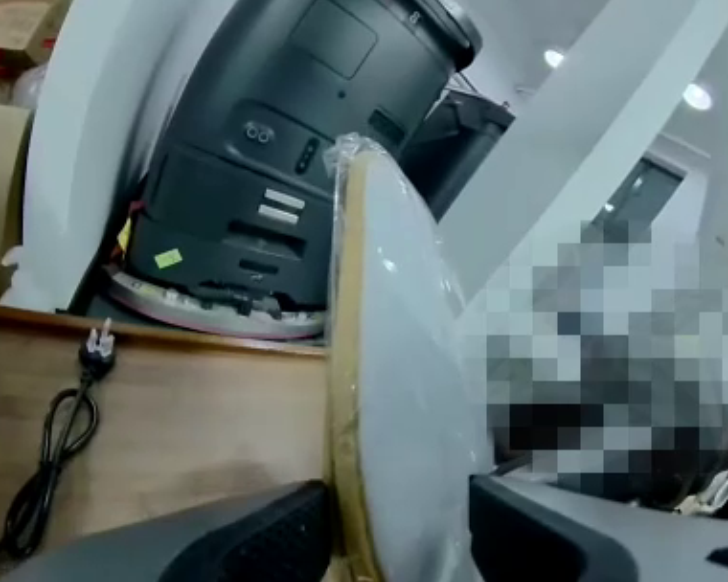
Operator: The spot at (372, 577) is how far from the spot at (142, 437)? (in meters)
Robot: roughly 0.213 m
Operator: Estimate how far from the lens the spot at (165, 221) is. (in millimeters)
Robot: Roughly 606 mm.
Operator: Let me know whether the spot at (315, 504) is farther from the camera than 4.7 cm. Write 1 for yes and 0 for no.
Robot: 1
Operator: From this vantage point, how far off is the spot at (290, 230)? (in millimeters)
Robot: Its depth is about 736 mm.
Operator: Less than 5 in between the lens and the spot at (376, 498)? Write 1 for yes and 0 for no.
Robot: 1
